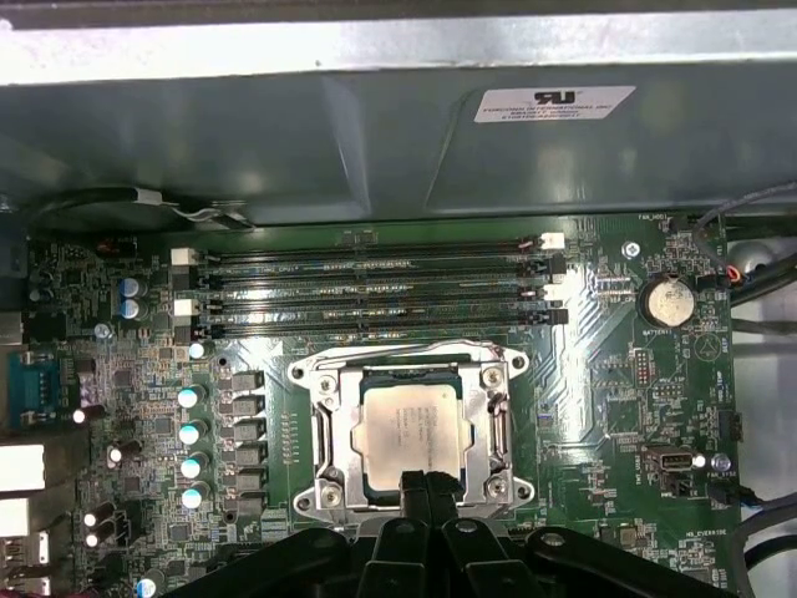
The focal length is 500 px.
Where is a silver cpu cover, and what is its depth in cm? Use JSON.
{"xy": [400, 408], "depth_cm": 20.4}
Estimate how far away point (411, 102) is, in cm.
10.2
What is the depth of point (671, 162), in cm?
15.1
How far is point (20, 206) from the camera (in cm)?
15.8
